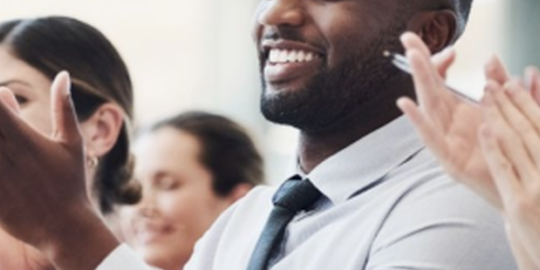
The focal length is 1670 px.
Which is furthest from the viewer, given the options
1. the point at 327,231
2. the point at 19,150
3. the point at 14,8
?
the point at 14,8

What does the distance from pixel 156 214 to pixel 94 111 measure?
949 mm

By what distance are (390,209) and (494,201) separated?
399mm

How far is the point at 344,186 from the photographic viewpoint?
6.77 feet

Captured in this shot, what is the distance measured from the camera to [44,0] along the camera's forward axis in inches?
275

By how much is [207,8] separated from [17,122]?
5856 mm

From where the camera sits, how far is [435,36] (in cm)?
215

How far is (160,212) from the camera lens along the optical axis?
367cm

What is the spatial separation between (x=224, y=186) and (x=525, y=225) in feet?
7.35

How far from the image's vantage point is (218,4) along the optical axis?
7.53 metres

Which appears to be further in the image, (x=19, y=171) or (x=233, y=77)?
(x=233, y=77)

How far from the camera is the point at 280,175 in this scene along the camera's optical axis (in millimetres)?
7496

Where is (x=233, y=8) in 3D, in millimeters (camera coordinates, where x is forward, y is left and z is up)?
(7576, 166, 574)

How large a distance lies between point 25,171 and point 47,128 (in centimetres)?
94

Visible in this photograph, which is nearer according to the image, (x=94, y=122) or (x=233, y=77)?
(x=94, y=122)

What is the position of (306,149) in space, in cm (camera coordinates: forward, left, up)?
(215, -5, -2)

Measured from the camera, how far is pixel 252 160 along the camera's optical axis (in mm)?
3768

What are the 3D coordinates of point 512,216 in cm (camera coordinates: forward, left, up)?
(150, -22, -7)

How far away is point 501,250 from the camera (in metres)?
1.85

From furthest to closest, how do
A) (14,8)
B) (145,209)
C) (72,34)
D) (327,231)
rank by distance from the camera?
1. (14,8)
2. (145,209)
3. (72,34)
4. (327,231)

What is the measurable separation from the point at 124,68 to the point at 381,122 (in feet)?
2.74

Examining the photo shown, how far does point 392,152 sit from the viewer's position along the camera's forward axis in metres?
2.06

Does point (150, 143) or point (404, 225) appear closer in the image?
point (404, 225)
